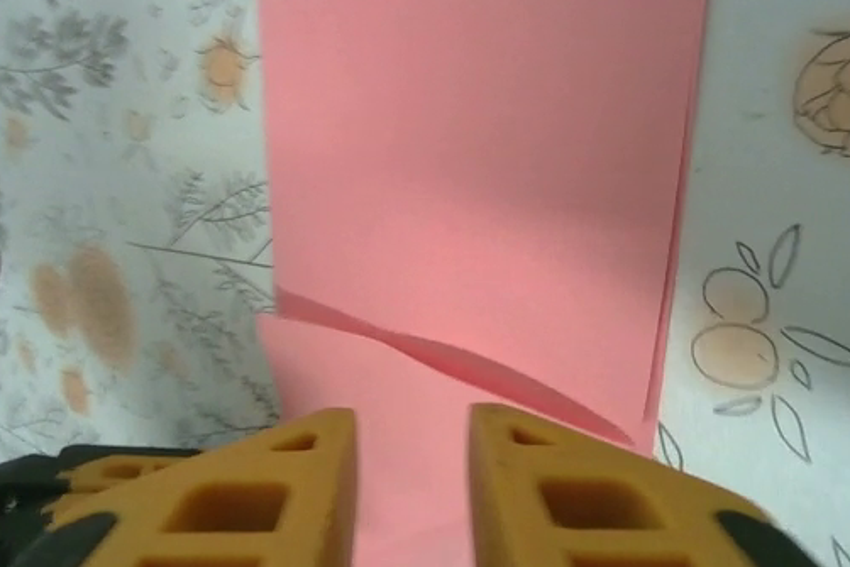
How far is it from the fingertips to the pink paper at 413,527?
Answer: 81 millimetres
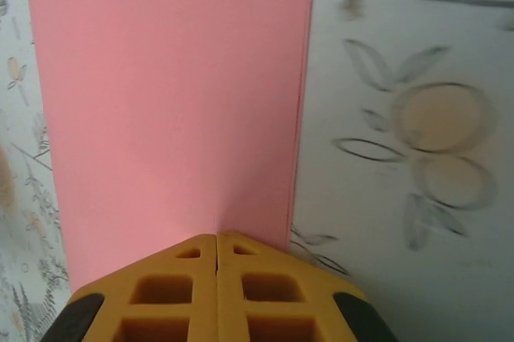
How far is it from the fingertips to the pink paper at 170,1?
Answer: 63 millimetres
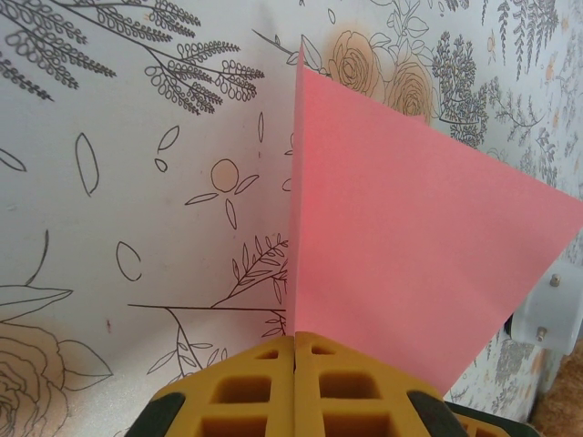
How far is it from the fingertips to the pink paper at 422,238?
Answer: 75 millimetres
